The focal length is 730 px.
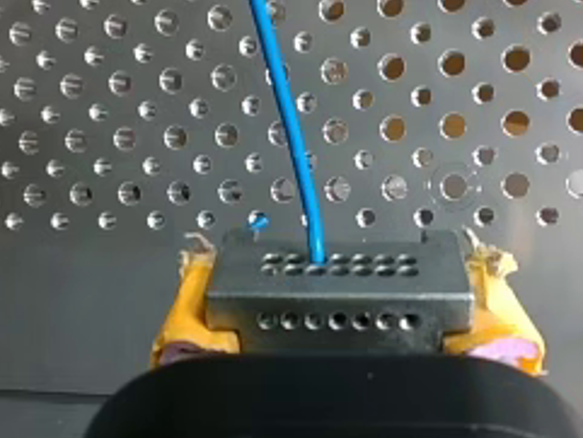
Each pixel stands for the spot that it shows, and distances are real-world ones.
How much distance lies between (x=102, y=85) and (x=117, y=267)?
6.9cm

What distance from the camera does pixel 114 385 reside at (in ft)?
0.957

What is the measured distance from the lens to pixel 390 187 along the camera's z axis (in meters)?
0.266

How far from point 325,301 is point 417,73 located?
0.514ft

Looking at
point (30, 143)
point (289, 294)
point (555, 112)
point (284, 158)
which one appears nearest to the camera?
point (289, 294)

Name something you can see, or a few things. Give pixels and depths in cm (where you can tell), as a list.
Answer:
- dark grey connector (332, 284): 12.0 cm
- blue cable (291, 107)

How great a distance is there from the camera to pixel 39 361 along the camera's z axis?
0.300 metres

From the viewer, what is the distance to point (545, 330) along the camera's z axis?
9.89 inches

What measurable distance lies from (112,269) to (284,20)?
4.51 inches

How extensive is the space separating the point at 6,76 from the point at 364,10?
0.467 ft

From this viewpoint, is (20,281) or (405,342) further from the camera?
(20,281)

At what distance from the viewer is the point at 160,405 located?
85 mm

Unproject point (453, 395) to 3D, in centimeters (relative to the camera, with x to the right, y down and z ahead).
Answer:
(1.9, 2.0, 8.3)

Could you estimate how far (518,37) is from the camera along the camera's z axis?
243mm

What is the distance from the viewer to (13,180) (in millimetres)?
296

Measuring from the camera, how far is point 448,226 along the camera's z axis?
0.257 m

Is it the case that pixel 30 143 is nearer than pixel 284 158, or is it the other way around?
pixel 284 158

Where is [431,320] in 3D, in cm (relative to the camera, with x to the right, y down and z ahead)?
(2.3, 1.7, 11.7)
